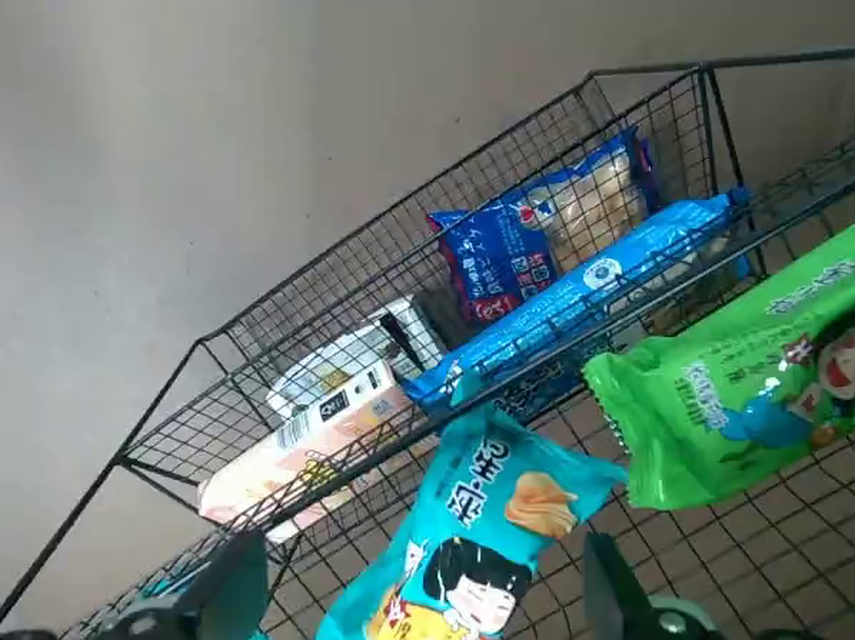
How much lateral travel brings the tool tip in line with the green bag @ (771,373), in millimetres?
Maybe 88 millimetres to the right.
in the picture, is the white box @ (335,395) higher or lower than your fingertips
The white box @ (335,395) is higher in the picture.
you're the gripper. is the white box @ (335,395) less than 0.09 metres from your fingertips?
no
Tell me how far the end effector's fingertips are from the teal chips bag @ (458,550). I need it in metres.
That's about 0.009 metres.
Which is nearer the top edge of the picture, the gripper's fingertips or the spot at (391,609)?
The gripper's fingertips are closer to the top edge than the spot at (391,609).
